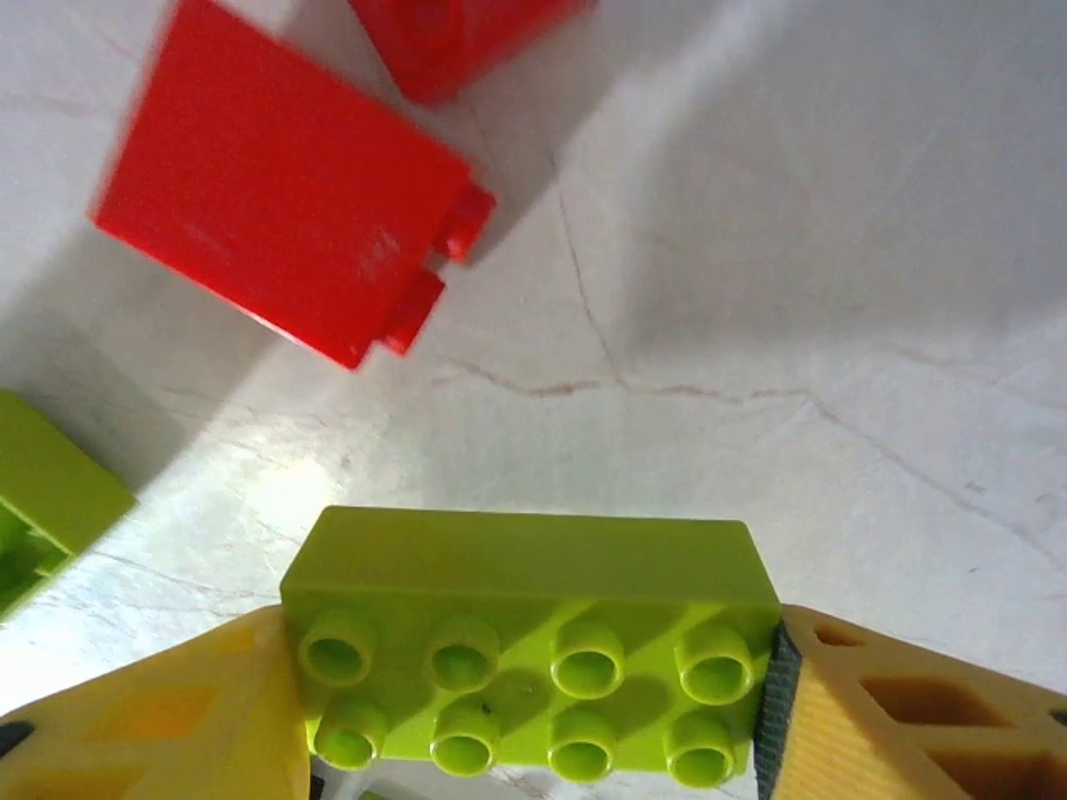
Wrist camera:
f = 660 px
**Reading this image like a line of Arabic text, which would you reach first, the red block at column 264, row 179 or the lime-green brick at column 587, row 649?
A) the red block
B) the lime-green brick**
B

**In pixel coordinates where y counts downward from the top row, which of the lime-green brick at column 587, row 649 or the red block at column 264, row 179 has the smaller y value?
A) the red block
B) the lime-green brick**
A

**Which has fewer pixel columns between it and the image's left edge: the lime-green brick at column 587, row 649 or the red block at column 264, row 179?
A) the red block
B) the lime-green brick**
A

